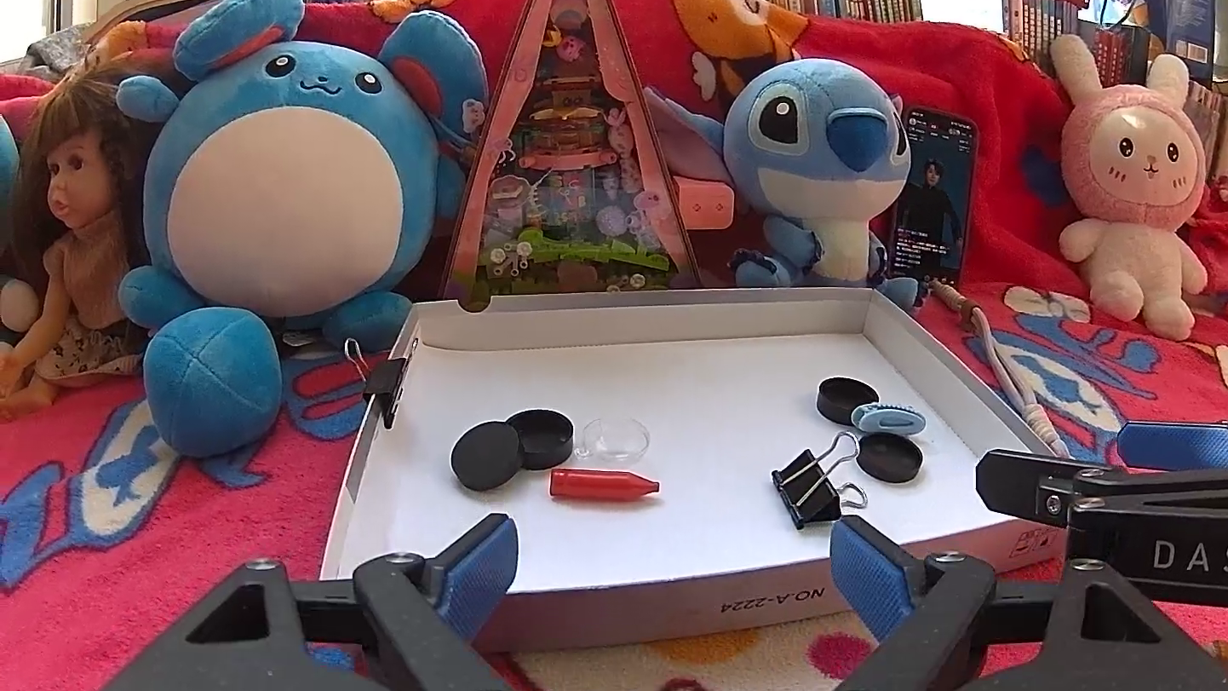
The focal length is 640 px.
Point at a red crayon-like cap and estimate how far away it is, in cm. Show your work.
Pixel: (603, 486)
Edges: (549, 483), (659, 488)
Size in the image = √((659 − 549)² + (488 − 483)²) = 110 px
True size ≈ 4.6 cm
Distance from the camera = focal length × true size ÷ size in the image = 640 × 4.6 ÷ 110 = 26.8 cm
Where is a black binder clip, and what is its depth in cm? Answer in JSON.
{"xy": [810, 486], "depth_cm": 27.0}
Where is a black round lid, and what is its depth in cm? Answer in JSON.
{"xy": [486, 457], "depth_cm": 26.6}
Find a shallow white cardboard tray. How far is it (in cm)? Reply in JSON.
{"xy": [682, 584], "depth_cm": 19.0}
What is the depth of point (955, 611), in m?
0.080
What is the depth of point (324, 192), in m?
0.307
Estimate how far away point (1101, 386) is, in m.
0.387
